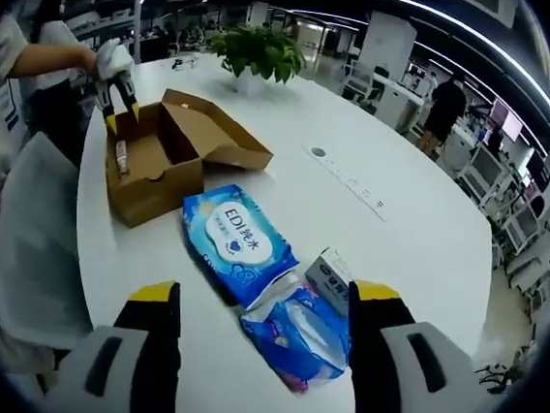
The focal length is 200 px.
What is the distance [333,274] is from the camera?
0.808 feet

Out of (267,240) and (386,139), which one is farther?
(386,139)

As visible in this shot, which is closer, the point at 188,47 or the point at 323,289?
the point at 323,289

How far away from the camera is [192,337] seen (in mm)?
208

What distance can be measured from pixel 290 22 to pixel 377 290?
22.211ft

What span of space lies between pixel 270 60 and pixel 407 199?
622mm

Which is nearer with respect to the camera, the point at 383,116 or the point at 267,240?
the point at 267,240

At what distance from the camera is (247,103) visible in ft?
2.214

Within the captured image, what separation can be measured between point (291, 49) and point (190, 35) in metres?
6.353

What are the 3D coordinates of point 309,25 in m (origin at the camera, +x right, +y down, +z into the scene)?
(1.098, -5.149, 4.084)

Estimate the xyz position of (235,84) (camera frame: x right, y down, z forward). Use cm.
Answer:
(-15.8, -50.3, 72.6)

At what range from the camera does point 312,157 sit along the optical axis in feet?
1.669

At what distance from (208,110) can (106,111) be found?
1.013 feet

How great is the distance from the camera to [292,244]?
1.095 ft

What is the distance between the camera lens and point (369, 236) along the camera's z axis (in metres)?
0.373

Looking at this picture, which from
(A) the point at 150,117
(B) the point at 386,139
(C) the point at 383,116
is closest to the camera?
(A) the point at 150,117

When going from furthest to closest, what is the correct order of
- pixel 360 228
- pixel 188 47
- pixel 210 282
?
pixel 188 47 → pixel 360 228 → pixel 210 282

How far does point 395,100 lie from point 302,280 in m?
3.089

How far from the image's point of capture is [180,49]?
4197 millimetres

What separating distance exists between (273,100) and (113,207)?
68.0 cm

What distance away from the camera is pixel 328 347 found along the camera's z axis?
179 mm

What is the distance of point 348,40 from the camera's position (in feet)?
12.954

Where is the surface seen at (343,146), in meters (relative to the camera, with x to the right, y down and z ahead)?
(0.210, -0.179, 0.580)
